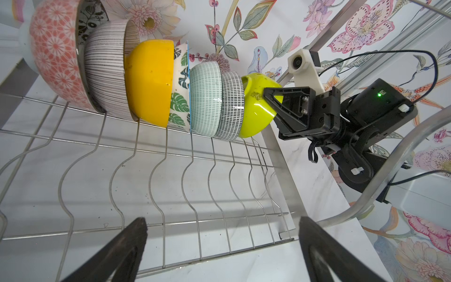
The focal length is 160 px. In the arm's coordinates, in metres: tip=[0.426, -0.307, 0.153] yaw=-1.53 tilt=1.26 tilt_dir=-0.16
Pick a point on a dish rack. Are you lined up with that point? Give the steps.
Dish rack: pixel (97, 170)
Spot straight below the gripper: (162, 257)
Offset right in the image ≈ -0.100 m
Offset up in the image ≈ 0.076 m
Image right, in the arm's axes = (cos(yaw), sin(yaw)) = (cos(-1.53), sin(-1.53)) = (0.041, -0.999)
Image up, in the arm's axes = (-sin(yaw), cos(yaw)) = (0.999, 0.041)
Move = offset right · image right + offset up · image up = -0.100 · (0.041, -0.999) + 0.076 · (0.999, 0.041) = (0.072, 0.103) m
Target = tip + move = (0.426, -0.307) + (0.072, 0.103) = (0.498, -0.204) m
Distance to move = √(0.072² + 0.103²) = 0.126 m
Lined up (within 0.02 m)? 0.126 ≥ 0.02, so no
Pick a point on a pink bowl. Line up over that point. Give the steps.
Pink bowl: pixel (54, 25)
Spot straight below the gripper: (162, 257)
Offset right in the image ≈ -0.156 m
Offset up in the image ≈ 0.129 m
Image right, in the arm's axes = (cos(yaw), sin(yaw)) = (cos(-1.53), sin(-1.53)) = (0.041, -0.999)
Image up, in the arm's axes = (-sin(yaw), cos(yaw)) = (0.999, 0.041)
Move = offset right · image right + offset up · image up = -0.156 · (0.041, -0.999) + 0.129 · (0.999, 0.041) = (0.122, 0.161) m
Target = tip + move = (0.426, -0.307) + (0.122, 0.161) = (0.548, -0.146) m
Distance to move = √(0.122² + 0.161²) = 0.202 m
Lined up already (within 0.02 m)? 0.202 ≥ 0.02, so no
